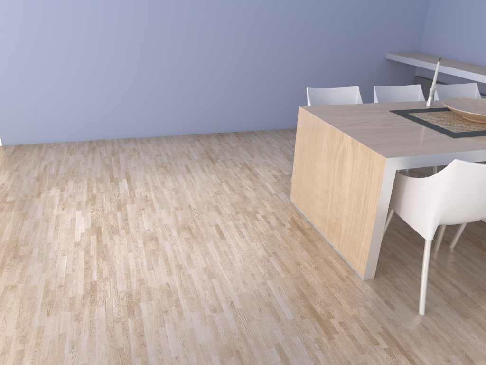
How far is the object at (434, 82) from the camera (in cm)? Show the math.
Edges: (440, 56), (428, 106)
Real span ≈ 36.0 cm
Span in the image = √((440 - 428)² + (106 - 56)²) = 51 px
Focal length ≈ 420 px
Distance = focal length × real span / span in the image = 420 × 36.0 / 51 = 296.5 cm
